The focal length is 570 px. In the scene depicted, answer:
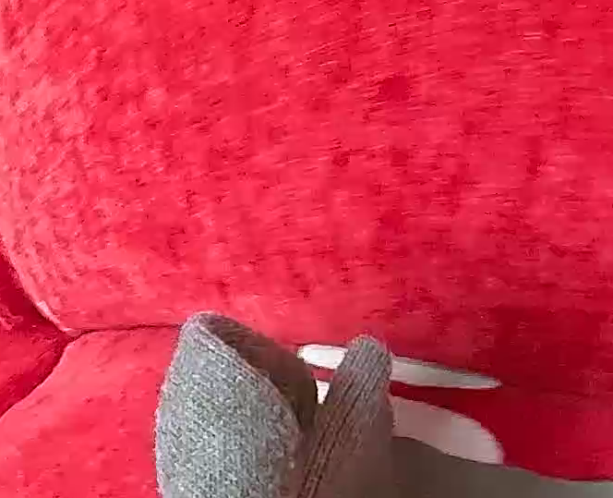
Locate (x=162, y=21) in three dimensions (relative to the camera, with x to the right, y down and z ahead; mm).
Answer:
(-46, -81, 182)

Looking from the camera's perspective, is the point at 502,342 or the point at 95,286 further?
the point at 95,286

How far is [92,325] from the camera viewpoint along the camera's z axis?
351 millimetres

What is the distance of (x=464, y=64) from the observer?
0.492ft

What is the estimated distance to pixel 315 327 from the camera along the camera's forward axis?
9.63 inches

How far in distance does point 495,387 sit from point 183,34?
0.197m

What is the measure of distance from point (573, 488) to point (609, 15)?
0.561 ft

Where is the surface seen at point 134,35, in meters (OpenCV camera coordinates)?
(-0.058, -0.080, 0.189)

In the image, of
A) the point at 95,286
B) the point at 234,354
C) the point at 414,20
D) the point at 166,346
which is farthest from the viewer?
the point at 166,346

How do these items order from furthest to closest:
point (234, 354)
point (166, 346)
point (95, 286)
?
point (166, 346) → point (95, 286) → point (234, 354)

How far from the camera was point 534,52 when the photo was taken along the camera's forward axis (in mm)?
140

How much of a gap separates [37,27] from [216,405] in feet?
0.643

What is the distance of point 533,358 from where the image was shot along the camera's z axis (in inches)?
8.13

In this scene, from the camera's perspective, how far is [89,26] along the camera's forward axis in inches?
7.75

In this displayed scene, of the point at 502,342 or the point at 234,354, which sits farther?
the point at 502,342

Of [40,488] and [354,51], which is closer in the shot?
[354,51]

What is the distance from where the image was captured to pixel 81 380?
1.067ft

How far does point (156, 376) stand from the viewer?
303mm

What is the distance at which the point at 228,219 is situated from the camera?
214 mm

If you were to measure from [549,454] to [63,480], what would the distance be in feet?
0.780

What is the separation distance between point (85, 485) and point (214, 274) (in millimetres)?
127

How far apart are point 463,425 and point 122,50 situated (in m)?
0.206

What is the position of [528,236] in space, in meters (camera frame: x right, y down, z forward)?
(0.068, -0.007, 0.167)
